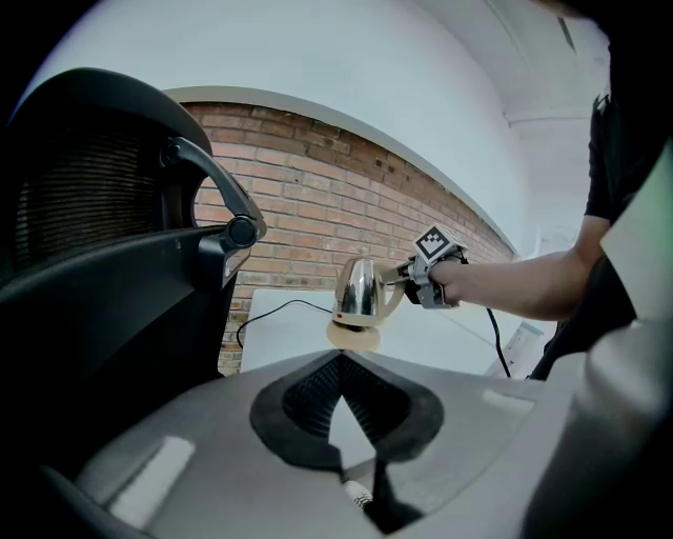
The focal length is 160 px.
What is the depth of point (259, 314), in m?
0.437
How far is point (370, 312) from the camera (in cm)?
37.5
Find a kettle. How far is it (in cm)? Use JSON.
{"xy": [361, 295], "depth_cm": 37.9}
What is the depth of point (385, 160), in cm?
66.7
